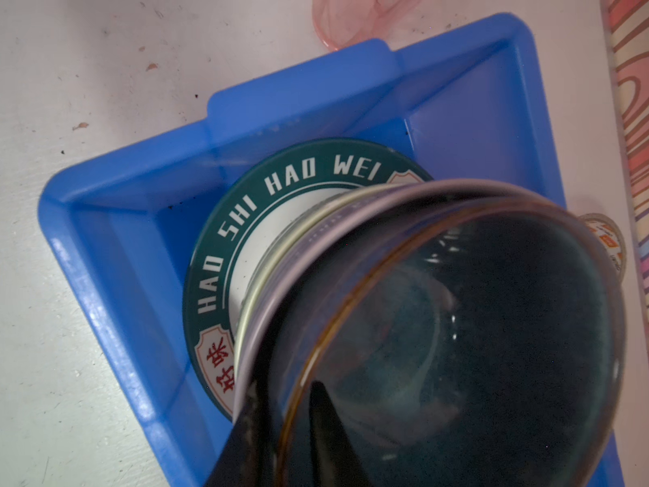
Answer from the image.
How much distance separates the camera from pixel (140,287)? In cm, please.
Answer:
13.0cm from the camera.
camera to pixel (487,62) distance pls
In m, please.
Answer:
That's 0.165m.
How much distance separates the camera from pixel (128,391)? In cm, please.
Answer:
The depth is 10.9cm.
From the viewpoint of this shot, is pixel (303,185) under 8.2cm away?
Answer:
no
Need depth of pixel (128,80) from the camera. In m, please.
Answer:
0.178m from the camera.
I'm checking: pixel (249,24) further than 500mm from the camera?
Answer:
no
